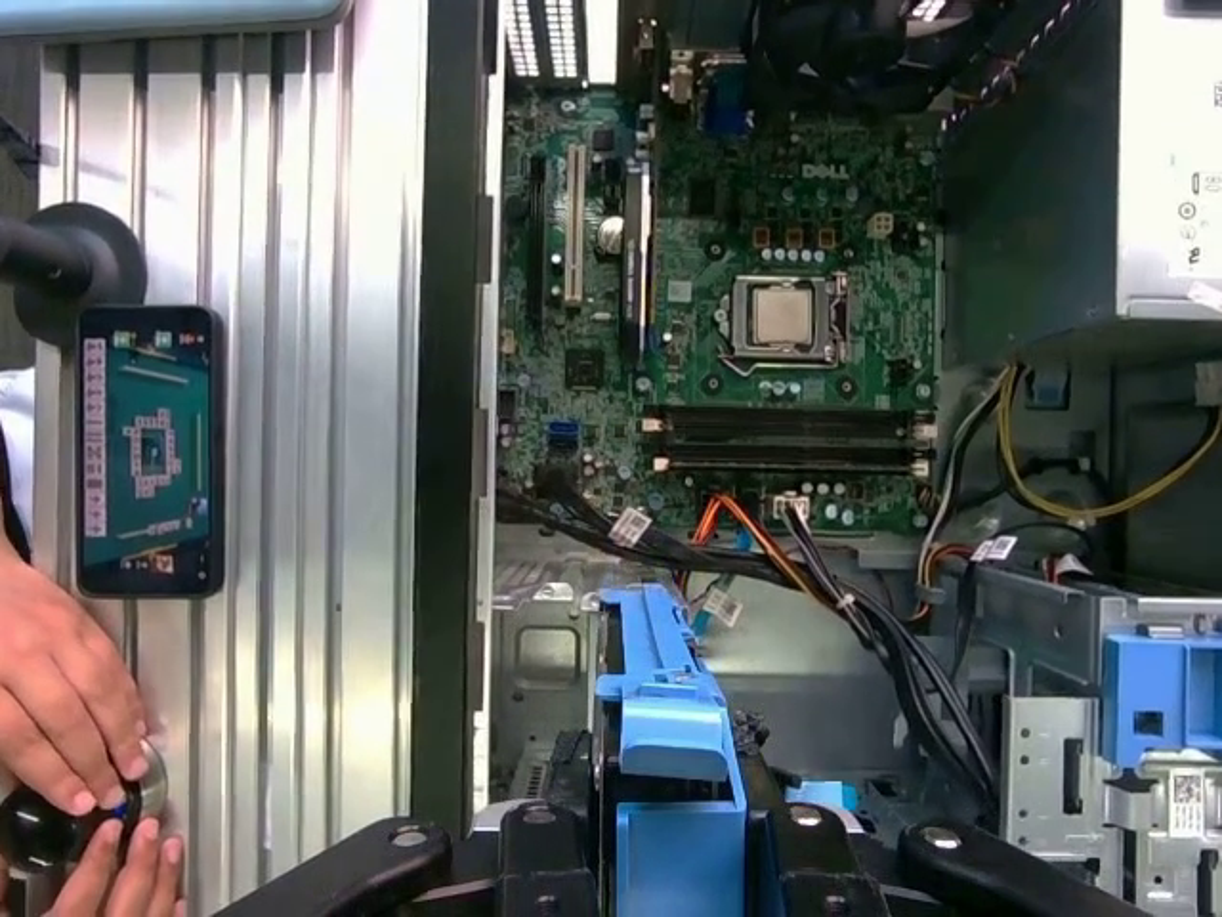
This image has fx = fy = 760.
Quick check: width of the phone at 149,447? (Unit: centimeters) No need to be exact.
8 cm
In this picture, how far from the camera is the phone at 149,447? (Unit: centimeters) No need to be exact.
42 cm
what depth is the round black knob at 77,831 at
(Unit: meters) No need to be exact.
0.40 m
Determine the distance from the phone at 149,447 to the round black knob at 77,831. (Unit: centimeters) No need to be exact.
21 cm
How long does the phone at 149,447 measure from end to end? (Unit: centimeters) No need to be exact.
16 cm
